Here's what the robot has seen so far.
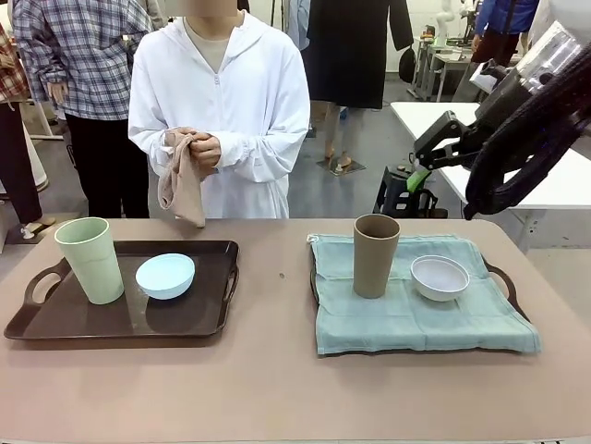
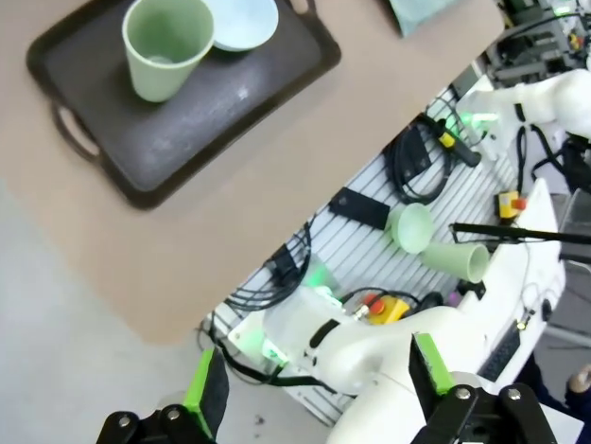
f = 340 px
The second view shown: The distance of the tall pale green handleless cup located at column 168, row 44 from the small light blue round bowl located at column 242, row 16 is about 10.4 cm.
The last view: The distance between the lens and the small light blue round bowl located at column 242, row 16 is 39.1 cm.
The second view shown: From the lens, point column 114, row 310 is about 40.0 cm away.
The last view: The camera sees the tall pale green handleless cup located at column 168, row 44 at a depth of 36.0 cm.
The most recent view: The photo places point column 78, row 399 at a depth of 111.4 cm.
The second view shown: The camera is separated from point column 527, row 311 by 106.2 cm.
